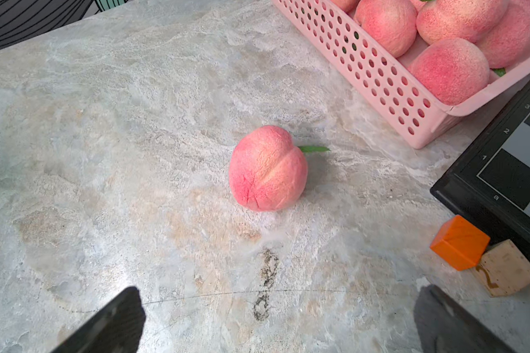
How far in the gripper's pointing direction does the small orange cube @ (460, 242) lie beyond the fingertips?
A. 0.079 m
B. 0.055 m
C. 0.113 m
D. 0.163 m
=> C. 0.113 m
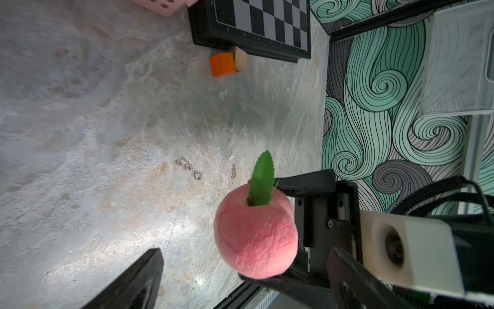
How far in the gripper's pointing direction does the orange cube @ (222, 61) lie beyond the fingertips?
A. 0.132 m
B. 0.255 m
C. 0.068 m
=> B. 0.255 m
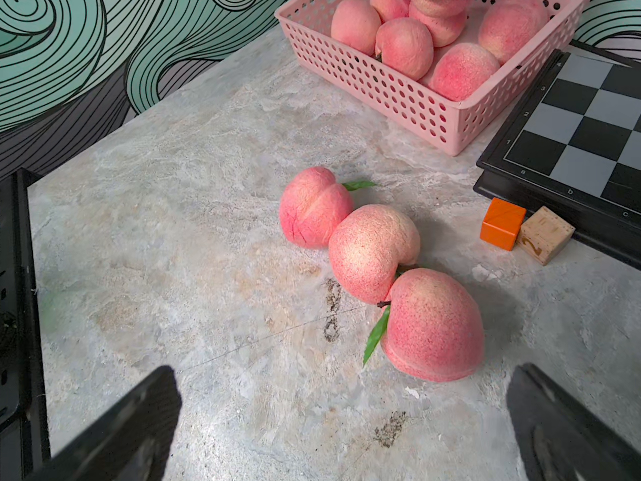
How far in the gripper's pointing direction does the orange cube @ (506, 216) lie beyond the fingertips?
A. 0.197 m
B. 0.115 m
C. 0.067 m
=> A. 0.197 m
